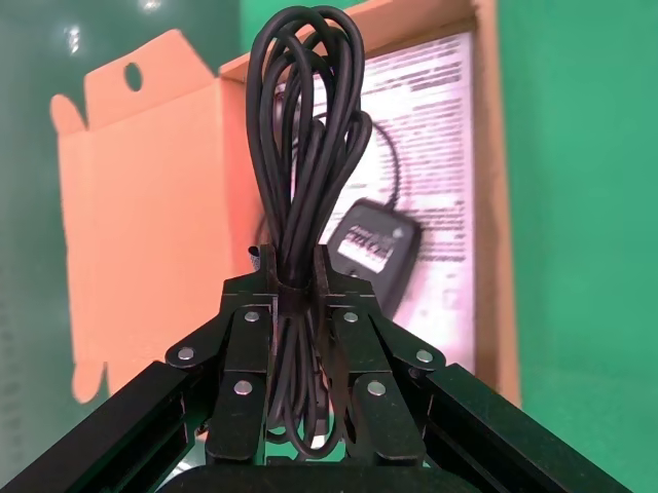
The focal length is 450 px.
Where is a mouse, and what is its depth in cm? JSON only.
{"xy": [371, 250], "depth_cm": 27.5}
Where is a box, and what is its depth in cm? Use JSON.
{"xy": [491, 206], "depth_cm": 23.2}
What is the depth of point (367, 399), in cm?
9.1
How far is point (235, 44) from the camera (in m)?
0.35
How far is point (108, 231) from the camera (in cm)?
44.4
